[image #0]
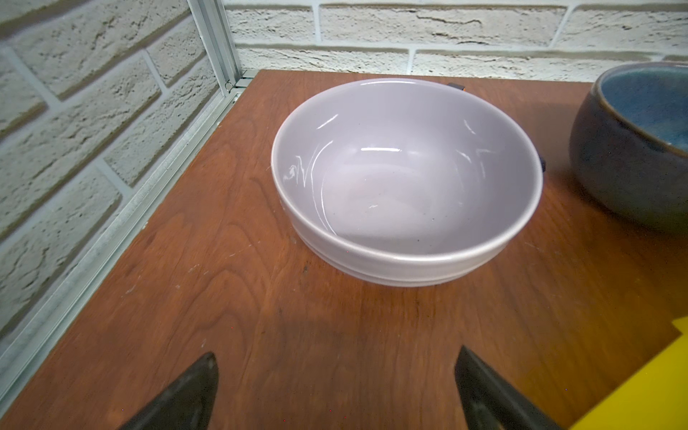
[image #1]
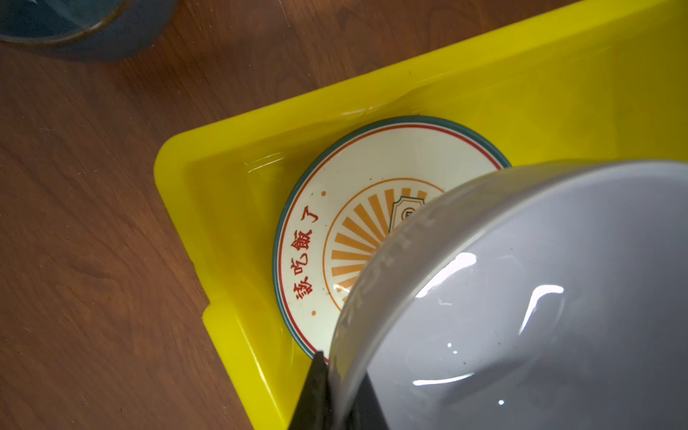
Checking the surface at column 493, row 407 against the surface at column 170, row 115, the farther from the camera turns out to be the surface at column 170, row 115.
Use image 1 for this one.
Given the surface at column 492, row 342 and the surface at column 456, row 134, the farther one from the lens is the surface at column 456, row 134.
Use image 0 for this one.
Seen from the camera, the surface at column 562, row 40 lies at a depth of 333 mm.
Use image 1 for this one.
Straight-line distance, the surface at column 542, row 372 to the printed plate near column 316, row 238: 145 mm.
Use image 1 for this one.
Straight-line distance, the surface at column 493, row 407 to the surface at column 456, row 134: 153 mm.
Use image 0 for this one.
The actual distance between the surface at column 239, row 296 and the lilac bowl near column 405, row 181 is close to 154 mm.
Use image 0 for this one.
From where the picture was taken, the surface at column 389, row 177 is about 206 mm away.
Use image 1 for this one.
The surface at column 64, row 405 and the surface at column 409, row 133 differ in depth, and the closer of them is the surface at column 409, row 133.
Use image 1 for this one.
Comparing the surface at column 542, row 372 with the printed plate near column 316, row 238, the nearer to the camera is the surface at column 542, row 372.
